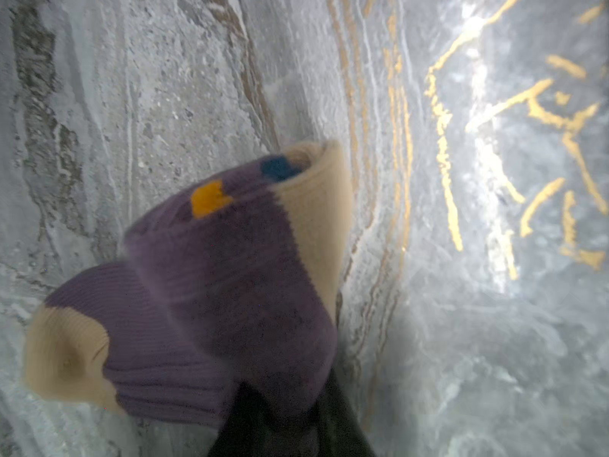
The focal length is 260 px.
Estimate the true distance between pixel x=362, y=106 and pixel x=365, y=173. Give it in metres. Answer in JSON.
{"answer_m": 0.019}
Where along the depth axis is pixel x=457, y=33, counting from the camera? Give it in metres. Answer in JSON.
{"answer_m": 0.068}
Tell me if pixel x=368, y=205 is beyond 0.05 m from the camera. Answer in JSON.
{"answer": true}
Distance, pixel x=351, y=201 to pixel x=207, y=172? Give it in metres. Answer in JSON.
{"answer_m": 0.056}
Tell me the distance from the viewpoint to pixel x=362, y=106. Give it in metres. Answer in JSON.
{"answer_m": 0.078}
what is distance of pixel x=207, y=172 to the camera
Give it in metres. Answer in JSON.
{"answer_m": 0.098}
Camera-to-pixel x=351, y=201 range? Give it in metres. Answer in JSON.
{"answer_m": 0.086}
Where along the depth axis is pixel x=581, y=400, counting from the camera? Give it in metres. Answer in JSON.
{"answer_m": 0.085}
